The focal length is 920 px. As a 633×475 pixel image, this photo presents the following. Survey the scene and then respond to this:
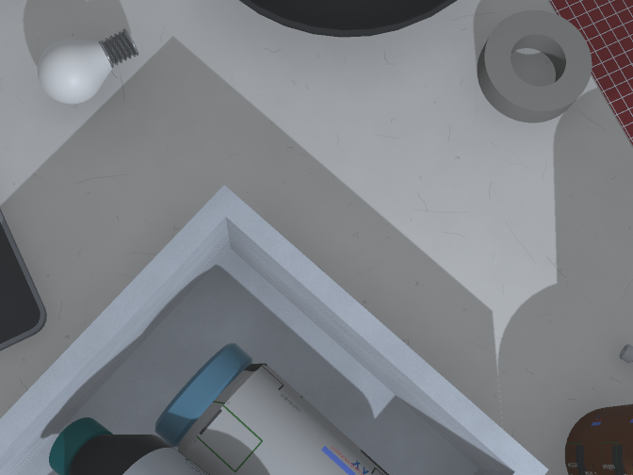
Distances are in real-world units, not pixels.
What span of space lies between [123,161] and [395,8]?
0.583 ft

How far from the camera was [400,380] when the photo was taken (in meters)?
0.446

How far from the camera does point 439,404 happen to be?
0.424 m

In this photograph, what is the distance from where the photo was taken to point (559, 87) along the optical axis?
1.717 ft

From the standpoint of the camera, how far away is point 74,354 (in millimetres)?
419

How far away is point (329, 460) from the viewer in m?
0.428

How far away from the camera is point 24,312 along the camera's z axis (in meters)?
0.488

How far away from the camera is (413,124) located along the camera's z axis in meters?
0.533

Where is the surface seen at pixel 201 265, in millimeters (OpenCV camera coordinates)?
(-59, 14, 474)

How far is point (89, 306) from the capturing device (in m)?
0.499

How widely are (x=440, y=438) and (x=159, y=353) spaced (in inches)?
6.16

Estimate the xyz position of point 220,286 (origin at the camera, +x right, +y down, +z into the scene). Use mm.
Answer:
(-52, 27, 503)

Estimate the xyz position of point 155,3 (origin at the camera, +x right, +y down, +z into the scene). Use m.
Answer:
(-0.094, -0.138, 0.541)

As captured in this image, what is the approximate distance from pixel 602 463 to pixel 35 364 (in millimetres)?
293

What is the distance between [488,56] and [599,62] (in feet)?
3.527

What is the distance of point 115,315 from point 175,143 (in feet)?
0.437

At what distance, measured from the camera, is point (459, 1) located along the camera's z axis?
1.814 feet

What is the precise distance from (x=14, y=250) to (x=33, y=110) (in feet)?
0.273
